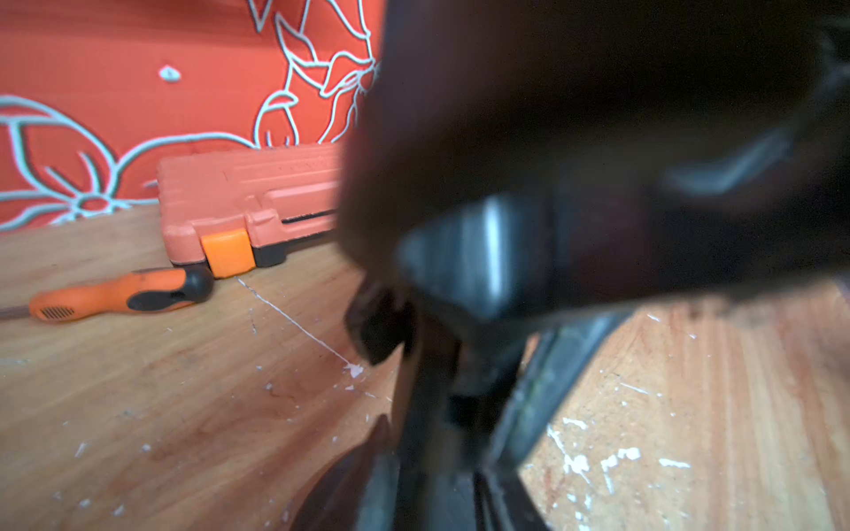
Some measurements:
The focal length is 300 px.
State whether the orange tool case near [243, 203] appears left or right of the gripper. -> Left, no doubt.
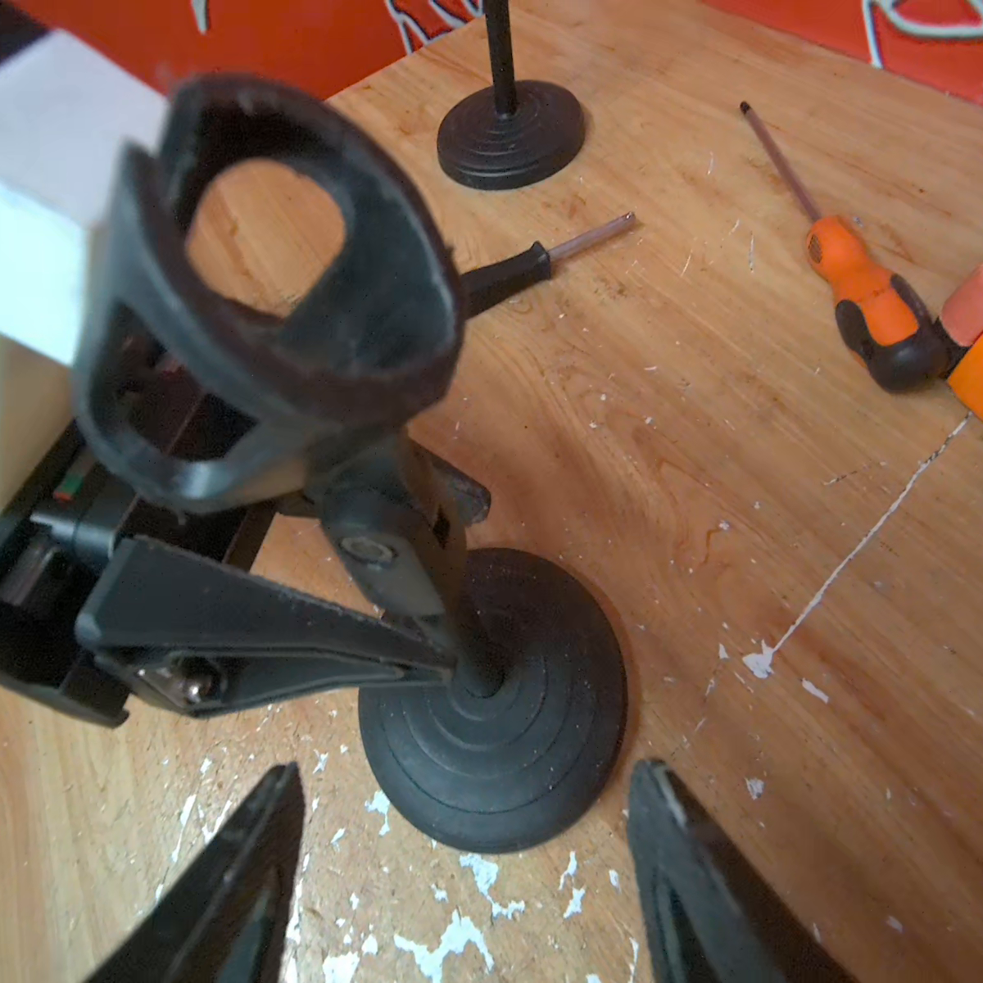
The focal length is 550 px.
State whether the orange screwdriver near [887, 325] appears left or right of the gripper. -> Right, no doubt.
